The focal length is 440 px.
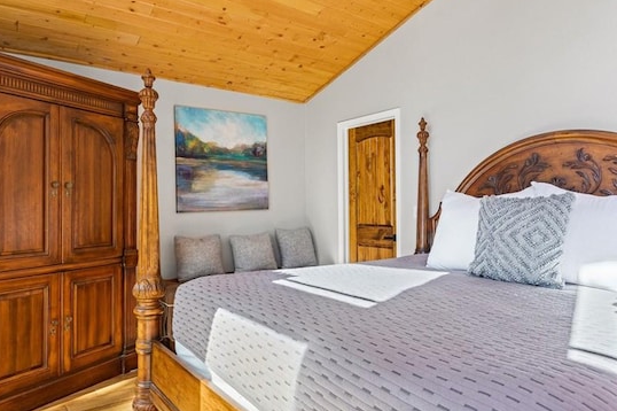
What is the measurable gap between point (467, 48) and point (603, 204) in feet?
5.21

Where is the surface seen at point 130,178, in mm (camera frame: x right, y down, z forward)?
(-1237, -187, 2995)

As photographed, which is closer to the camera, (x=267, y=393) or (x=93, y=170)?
(x=267, y=393)

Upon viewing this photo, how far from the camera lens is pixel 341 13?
129 inches

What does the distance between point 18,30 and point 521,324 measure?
10.3 ft

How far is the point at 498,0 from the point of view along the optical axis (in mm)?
2923

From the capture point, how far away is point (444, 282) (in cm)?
184

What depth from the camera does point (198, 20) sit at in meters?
3.02

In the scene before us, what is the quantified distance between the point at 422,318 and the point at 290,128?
349cm

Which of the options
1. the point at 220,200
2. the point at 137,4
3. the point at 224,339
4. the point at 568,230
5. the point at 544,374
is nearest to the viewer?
the point at 544,374

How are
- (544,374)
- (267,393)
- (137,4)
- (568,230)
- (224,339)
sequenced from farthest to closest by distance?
(137,4) > (568,230) > (224,339) > (267,393) > (544,374)

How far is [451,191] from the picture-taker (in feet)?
9.78

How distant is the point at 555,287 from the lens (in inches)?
70.3

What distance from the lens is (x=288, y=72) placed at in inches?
157

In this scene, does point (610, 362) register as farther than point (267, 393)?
No

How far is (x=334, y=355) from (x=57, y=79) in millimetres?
2398

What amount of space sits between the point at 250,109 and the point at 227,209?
1.01 meters

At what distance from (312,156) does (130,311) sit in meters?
2.36

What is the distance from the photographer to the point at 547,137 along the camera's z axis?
2.55 m

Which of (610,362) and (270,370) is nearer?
(610,362)

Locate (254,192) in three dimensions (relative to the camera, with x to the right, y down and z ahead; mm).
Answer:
(-533, -129, 4246)

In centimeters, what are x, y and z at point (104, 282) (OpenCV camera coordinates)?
(-134, 51, 285)

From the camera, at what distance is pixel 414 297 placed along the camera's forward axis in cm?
155
